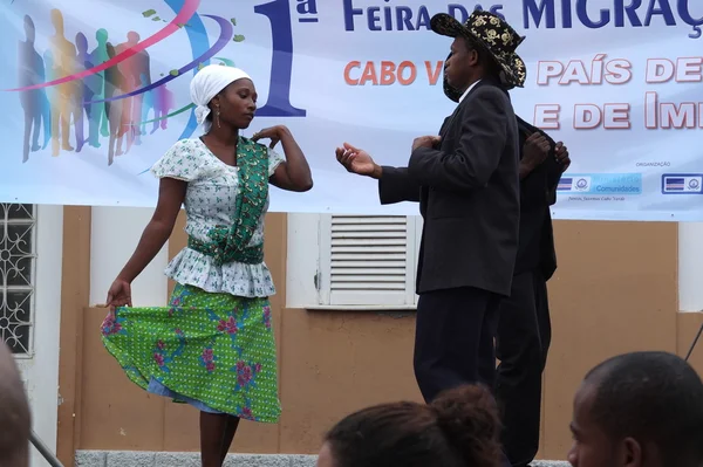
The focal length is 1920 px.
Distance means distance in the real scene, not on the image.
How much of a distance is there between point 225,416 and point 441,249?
4.70 feet

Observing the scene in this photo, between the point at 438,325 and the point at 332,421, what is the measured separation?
4.16 metres

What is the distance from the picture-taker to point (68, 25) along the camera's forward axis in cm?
938

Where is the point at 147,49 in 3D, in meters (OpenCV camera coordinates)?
(-1.00, -0.90, 9.33)

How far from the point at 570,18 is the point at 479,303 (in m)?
2.36

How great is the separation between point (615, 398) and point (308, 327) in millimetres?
7449

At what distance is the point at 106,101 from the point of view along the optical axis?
9.36 metres

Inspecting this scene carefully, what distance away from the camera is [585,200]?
28.9ft

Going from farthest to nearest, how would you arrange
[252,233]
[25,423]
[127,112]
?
1. [127,112]
2. [252,233]
3. [25,423]

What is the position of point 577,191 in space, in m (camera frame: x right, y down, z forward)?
(1.04, -0.19, 8.81)

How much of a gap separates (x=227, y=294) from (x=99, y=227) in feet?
12.2

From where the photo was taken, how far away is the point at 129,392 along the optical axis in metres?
11.3

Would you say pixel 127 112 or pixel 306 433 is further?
pixel 306 433

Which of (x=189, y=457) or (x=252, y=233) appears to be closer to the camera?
(x=252, y=233)

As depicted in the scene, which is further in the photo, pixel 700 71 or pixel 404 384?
pixel 404 384

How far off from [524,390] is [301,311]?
337 centimetres

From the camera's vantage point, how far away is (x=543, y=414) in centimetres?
1060

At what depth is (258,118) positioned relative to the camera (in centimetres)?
919

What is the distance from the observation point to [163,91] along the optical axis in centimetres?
929

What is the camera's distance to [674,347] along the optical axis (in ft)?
33.9

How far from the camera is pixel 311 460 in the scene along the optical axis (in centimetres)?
1097

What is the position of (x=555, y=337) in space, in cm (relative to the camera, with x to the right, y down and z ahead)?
(113, 58, 1058)

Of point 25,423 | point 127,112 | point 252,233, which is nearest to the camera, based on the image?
point 25,423
